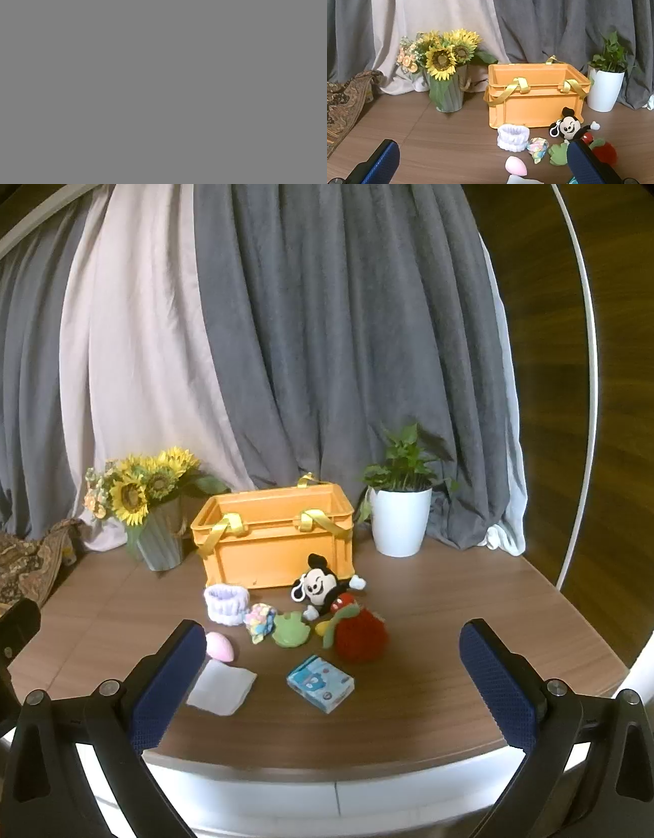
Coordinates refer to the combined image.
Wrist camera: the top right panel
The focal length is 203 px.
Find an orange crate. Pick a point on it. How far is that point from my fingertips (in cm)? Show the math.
Where the fingertips would meet: pixel (482, 135), depth ≈ 13.1 cm
Orange crate: pixel (535, 99), depth ≈ 53.8 cm
Ahead = object depth - fingertip depth = 53.8 - 13.1 = 40.7 cm
Right of the fingertips ≈ 14.3 cm
Down from the fingertips ≈ 1.1 cm
Distance = sqrt(ahead^2 + right^2 + down^2) = sqrt(40.7^2 + 14.3^2 + 1.1^2) = 43.2 cm
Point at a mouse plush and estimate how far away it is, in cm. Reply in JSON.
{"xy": [568, 127], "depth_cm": 49.1}
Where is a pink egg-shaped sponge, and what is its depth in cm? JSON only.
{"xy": [516, 166], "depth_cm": 40.3}
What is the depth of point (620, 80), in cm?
56.8
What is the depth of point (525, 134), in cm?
47.0
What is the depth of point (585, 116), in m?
0.614
